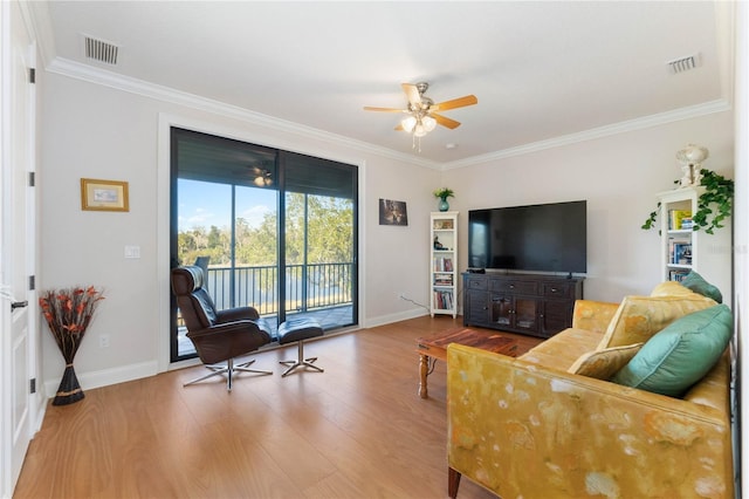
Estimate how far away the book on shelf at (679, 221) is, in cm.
314.3
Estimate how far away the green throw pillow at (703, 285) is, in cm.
186.4
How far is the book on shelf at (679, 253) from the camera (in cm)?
320.7
